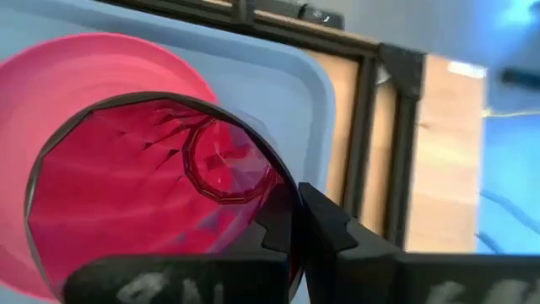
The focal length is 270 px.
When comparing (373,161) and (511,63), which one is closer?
(373,161)

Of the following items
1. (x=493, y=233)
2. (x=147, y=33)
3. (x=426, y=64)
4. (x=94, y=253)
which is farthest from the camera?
(x=493, y=233)

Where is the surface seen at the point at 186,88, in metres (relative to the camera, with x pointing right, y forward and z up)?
(-0.088, 0.288, 0.066)

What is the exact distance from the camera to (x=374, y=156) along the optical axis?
1.060ft

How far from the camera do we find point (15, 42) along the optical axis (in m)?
0.29

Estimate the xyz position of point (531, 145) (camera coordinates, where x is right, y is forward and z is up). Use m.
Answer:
(1.075, 1.108, 0.021)

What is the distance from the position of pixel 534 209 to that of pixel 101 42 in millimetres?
1465

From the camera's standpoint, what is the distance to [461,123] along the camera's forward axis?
0.34 meters

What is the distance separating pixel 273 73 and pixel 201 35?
0.09 metres

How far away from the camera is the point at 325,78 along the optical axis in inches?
11.99

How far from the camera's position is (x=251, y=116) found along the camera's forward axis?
0.31 meters

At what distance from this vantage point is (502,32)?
106.3 cm

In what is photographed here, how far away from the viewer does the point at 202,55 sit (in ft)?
1.02

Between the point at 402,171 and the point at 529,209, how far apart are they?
114.3 centimetres

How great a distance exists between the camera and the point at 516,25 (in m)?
1.08

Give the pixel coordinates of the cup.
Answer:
(161, 192)

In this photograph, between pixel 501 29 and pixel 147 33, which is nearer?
pixel 147 33

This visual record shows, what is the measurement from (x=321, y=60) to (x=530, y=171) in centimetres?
125.5

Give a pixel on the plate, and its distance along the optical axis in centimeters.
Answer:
(77, 71), 28.2 centimeters
